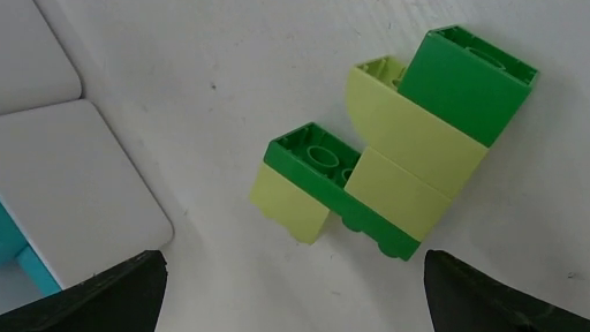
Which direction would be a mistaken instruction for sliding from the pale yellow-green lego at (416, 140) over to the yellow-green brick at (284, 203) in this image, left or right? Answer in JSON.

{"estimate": "right"}

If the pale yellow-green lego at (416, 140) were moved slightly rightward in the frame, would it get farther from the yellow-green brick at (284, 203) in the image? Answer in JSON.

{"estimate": "yes"}

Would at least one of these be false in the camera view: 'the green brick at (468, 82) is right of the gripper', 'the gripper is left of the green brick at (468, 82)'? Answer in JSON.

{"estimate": "no"}

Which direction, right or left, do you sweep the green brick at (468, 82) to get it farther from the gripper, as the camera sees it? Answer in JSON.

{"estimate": "right"}

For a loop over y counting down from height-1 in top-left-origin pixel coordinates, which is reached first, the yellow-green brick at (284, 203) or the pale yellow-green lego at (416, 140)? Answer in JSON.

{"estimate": "the yellow-green brick"}

